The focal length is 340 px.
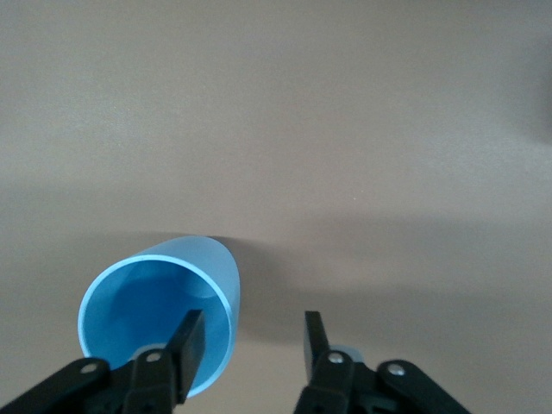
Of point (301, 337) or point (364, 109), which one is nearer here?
point (364, 109)

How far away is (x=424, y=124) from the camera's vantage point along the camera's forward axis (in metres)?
0.255

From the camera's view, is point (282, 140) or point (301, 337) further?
point (301, 337)

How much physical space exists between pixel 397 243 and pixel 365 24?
0.554ft

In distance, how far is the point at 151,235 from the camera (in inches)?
10.54

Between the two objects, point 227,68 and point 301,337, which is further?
point 301,337

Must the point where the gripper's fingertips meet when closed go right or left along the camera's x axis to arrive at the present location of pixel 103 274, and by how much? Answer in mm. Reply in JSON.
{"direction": "left", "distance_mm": 76}

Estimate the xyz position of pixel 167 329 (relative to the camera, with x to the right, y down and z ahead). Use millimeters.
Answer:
(-76, 83, 229)

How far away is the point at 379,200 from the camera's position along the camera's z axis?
0.263 meters

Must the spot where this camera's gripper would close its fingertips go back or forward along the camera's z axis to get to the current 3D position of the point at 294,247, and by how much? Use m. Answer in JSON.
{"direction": "forward", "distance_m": 0.104}

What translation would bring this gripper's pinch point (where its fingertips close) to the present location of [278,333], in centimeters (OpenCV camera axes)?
(1.1, 4.4, 11.3)

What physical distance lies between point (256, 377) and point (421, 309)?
149mm

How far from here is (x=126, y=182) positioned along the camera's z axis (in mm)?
262

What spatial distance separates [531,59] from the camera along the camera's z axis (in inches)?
9.78

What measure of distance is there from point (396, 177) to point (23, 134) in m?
0.293

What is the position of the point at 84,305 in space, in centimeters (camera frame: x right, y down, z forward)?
(-9.5, 4.8, 16.2)

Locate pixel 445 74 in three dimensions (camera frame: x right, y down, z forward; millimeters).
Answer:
(126, -101, 250)

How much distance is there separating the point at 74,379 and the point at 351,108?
0.761 feet

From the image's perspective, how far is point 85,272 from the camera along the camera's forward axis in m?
0.272

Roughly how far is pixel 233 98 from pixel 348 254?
152 mm

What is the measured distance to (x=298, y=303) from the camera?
274mm

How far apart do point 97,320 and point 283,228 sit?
141mm

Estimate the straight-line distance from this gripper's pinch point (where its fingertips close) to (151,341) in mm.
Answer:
88

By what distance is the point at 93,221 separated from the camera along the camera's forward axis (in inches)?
10.48

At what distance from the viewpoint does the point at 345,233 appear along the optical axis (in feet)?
0.873
